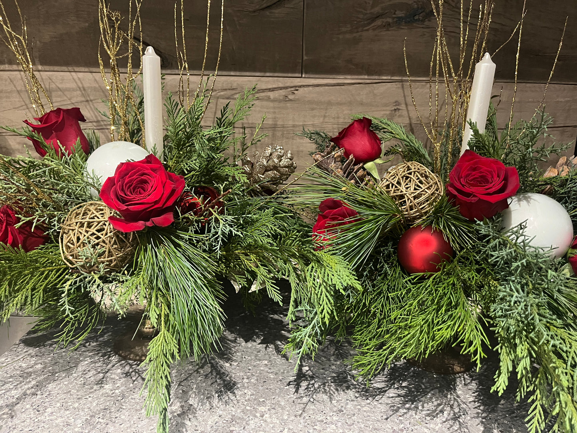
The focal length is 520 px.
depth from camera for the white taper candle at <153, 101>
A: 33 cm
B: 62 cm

B: 62 cm

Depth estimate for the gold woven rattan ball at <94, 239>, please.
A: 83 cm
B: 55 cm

B: 55 cm

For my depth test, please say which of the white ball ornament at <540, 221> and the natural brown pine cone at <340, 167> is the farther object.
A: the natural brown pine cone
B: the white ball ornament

A: the natural brown pine cone

